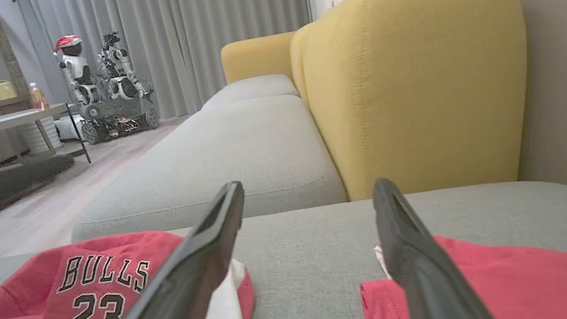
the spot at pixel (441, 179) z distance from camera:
55.1 cm
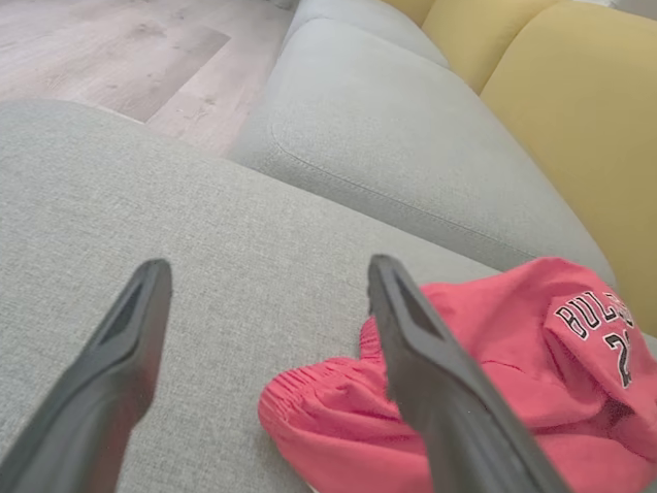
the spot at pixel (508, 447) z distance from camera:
6.8 cm
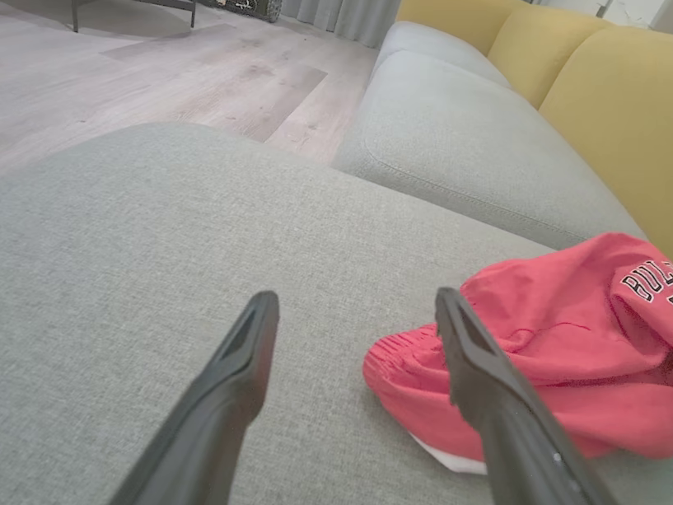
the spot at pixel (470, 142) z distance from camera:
69.0 cm
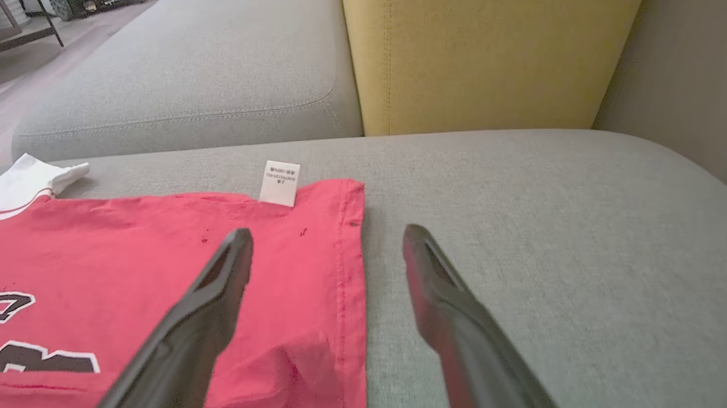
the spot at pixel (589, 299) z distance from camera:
22.7 cm
